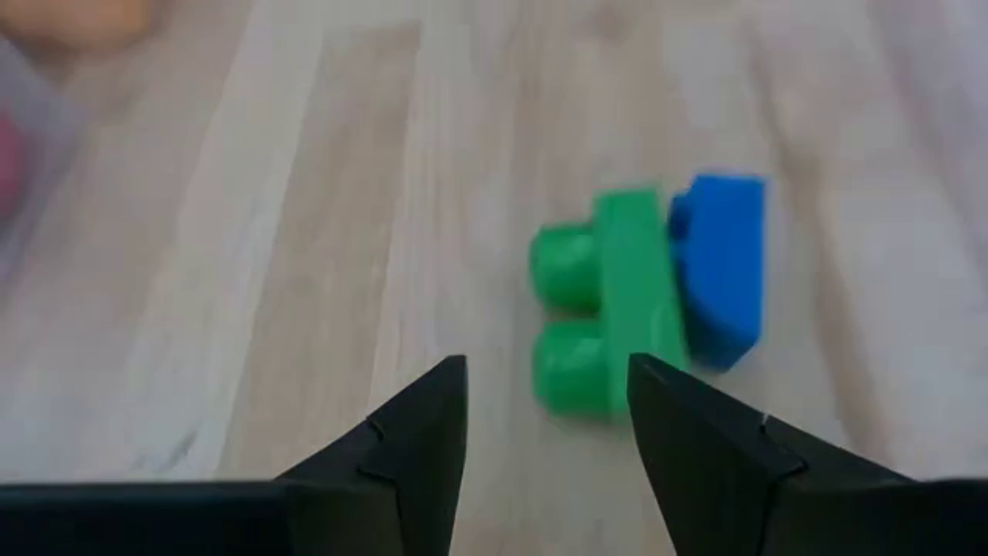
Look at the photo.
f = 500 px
Input: Give the distance from the end effector fingertips to the green brick at 607,301.
a: 0.03 metres b: 0.02 metres
Output: a
Input: What is the blue brick at 723,264's position relative to the fingertips, in the tool frame?
a: 0.05 metres left, 0.02 metres up and 0.03 metres forward b: 0.05 metres right, 0.02 metres up and 0.03 metres forward
Output: b
